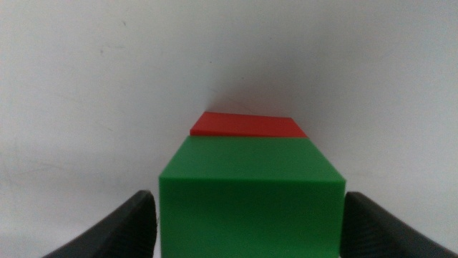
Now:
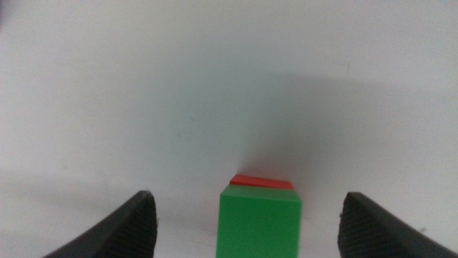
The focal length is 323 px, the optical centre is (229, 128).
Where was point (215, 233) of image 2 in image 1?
hidden
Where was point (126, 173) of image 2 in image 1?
[25, 120]
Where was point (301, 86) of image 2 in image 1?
out of view
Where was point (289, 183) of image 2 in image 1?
[290, 119]
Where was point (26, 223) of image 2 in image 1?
out of view
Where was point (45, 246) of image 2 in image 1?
out of view
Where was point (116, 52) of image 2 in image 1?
out of view
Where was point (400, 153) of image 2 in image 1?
out of view
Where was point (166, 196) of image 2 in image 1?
[96, 152]
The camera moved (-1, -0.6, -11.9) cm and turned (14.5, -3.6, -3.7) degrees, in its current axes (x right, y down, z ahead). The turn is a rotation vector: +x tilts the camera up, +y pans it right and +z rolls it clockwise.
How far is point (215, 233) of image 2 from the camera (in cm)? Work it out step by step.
Same point in image 1: hidden, so can't triangulate
Depth by eye ≈ 30.4 cm
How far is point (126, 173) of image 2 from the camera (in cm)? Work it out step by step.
Same point in image 1: (25, 120)
Lens distortion: small
With the camera's turn undone = (25, 120) rotated by (-14.5, 3.6, 3.7) degrees = (47, 189)
Disparity in x = 47 − 126 = -79 px
Pixels from centre = 47 − 229 = -182 px
Depth = (focal length × move right − pixels from centre × move ahead) / disparity = (323 × (-1) − (-182) × (-11.9)) / (-79) = (-323 − 2165.8) / (-79) = -2488.8 / (-79) = 31.5 cm
